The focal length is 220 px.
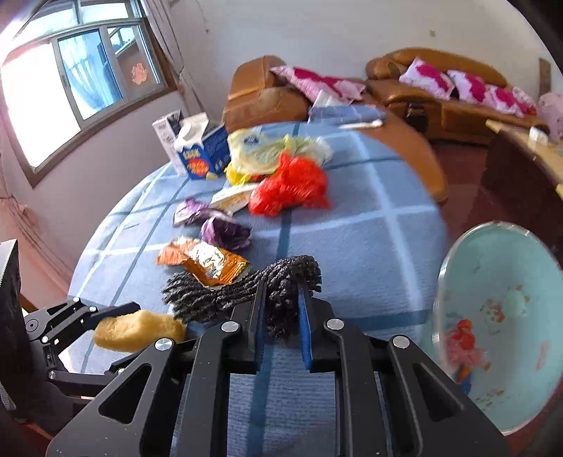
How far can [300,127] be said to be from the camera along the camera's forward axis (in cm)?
40.5

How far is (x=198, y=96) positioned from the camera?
2.054m

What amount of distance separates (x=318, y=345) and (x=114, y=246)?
0.373m

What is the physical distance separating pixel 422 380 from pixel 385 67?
2.359m

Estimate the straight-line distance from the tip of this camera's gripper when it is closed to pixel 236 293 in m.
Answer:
0.028

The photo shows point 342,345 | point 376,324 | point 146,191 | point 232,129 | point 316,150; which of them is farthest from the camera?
point 232,129

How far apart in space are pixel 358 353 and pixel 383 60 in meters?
2.447

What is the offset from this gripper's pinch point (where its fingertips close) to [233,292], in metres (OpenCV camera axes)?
(-0.030, 0.003, 0.006)

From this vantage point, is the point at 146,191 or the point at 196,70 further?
the point at 196,70

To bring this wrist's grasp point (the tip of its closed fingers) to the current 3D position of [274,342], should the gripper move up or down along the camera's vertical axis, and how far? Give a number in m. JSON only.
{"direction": "down", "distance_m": 0.039}

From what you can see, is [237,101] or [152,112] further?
[152,112]

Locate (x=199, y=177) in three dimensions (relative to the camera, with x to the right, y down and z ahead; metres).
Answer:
(-0.143, -0.097, 0.368)

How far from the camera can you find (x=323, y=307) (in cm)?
9.1

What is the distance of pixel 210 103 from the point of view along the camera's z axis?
2201 mm

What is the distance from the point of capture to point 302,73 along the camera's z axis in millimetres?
1097

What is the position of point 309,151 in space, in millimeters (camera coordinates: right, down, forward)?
(39, -100, 260)

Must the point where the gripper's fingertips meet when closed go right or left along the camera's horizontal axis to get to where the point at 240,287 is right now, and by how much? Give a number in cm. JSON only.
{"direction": "left", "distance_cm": 2.5}

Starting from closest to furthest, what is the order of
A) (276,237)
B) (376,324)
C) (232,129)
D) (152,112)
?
(376,324) < (276,237) < (232,129) < (152,112)

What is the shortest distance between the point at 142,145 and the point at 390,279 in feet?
6.514

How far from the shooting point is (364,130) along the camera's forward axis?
2.745 feet

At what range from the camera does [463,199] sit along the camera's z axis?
0.922m

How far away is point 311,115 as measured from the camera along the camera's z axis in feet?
3.224

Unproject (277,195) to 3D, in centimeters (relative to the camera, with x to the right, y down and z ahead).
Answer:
(-0.1, -3.7, 22.8)

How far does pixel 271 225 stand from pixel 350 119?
2.968 feet

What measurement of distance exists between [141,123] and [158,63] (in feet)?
2.858

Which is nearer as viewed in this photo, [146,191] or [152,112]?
[146,191]

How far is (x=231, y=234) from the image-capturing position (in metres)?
0.194
